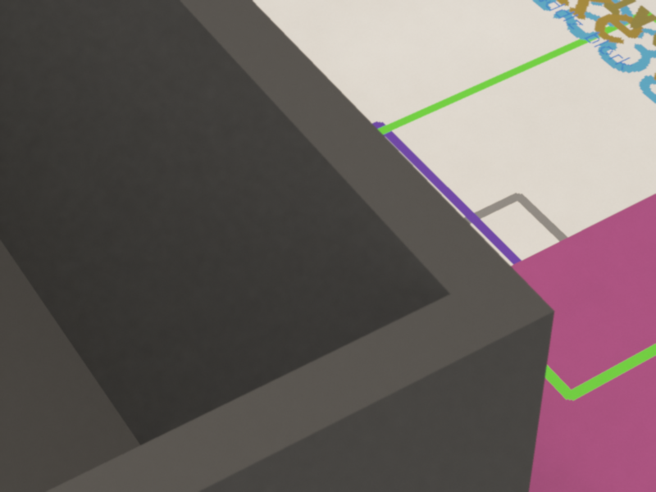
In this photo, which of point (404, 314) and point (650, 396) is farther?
point (650, 396)

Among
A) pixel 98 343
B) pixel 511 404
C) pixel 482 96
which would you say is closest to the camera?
pixel 511 404

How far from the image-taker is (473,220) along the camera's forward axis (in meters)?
0.595

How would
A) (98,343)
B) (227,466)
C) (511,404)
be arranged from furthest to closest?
(98,343) > (511,404) > (227,466)

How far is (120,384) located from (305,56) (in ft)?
0.720

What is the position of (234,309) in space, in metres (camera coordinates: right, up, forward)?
(-0.022, -0.015, 0.380)

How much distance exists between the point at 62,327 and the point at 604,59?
250mm

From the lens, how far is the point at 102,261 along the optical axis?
0.470 meters

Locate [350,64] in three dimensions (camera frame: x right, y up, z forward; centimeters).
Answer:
(0.9, 7.3, 65.6)

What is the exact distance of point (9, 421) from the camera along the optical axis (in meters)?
0.528

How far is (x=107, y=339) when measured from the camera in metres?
0.503

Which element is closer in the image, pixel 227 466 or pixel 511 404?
pixel 227 466

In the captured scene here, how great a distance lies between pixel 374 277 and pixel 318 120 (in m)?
0.031

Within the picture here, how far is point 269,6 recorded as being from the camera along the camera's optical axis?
683 mm

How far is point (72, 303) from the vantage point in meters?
0.525

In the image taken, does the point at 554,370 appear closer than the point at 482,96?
Yes

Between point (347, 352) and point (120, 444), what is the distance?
270 mm

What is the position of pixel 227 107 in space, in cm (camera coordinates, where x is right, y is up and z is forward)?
(-2.0, 2.8, 33.0)

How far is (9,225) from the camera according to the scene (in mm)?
561

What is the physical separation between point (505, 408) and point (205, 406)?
166 millimetres

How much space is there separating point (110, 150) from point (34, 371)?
0.149 metres

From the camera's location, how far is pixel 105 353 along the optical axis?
512mm

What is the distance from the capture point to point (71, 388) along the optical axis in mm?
538
